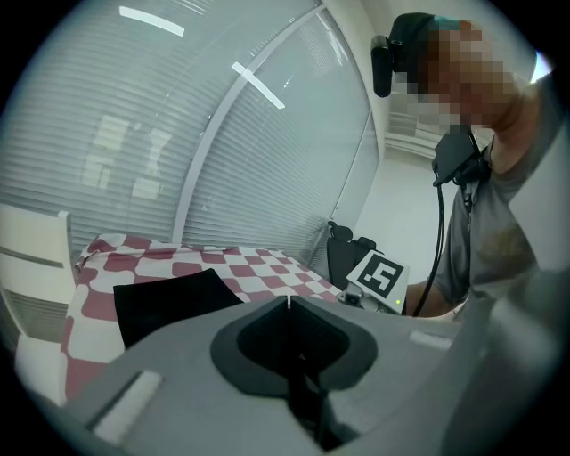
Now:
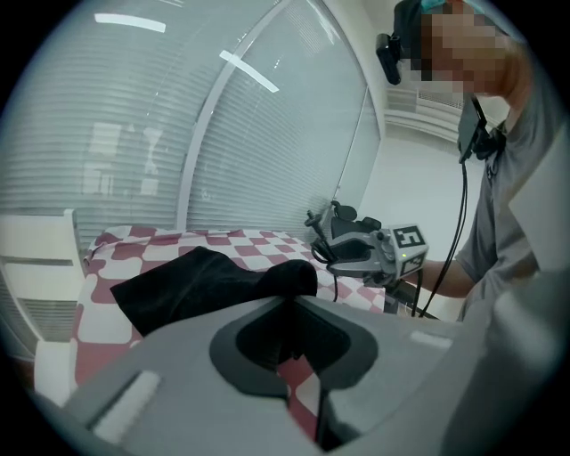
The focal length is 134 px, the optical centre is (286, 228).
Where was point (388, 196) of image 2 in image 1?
[384, 217]
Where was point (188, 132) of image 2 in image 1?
[195, 138]
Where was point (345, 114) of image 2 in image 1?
[348, 136]
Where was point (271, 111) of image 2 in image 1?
[279, 128]
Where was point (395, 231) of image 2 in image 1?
moved
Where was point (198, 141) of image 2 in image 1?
[204, 148]
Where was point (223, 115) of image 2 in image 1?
[232, 125]
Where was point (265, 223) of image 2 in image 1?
[262, 238]
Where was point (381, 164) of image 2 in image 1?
[379, 185]
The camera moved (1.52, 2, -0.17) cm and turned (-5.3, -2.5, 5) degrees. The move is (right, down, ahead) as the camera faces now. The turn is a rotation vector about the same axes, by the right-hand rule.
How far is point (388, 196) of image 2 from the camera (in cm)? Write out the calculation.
Match in image 1: (384, 217)
Lens distortion: too large to triangulate
Estimated depth ≈ 173.2 cm
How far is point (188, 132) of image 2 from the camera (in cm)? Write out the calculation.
Match in image 1: (195, 138)
Lens distortion: too large to triangulate
Estimated depth ≈ 30.4 cm
